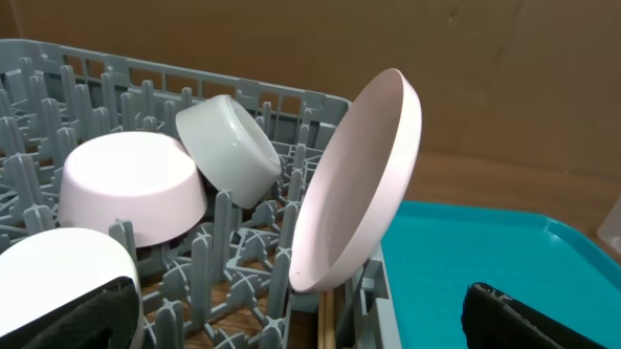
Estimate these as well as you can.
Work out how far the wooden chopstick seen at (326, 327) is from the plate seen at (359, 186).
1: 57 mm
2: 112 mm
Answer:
2
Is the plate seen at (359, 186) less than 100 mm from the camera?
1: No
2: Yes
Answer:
1
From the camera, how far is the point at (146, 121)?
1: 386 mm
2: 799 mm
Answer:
1
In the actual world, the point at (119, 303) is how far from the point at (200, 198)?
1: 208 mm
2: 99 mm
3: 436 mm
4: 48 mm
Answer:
1
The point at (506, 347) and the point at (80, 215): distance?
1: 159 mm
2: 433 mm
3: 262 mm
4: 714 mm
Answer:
3
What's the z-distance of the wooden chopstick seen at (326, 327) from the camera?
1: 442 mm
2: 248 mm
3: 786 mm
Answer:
2
